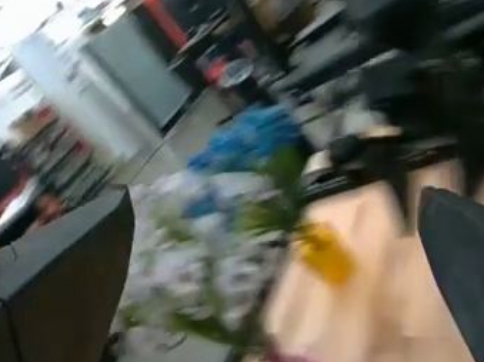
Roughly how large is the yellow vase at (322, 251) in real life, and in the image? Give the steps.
True size ≈ 10.4 cm
Endpoints: (301, 229), (348, 277)
Apparent size = sqrt((348 - 301)^2 + (277 - 229)^2) = 67 px
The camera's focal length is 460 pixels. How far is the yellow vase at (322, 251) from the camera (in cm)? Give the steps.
Distance = focal length * true size / apparent size = 460 * 10.4 / 67 = 71.4 cm
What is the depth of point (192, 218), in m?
0.451
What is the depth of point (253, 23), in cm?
123.5
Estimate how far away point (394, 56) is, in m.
0.421
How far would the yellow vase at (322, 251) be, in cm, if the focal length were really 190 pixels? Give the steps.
Distance = focal length * true size / apparent size = 190 * 10.4 / 67 = 29.5 cm
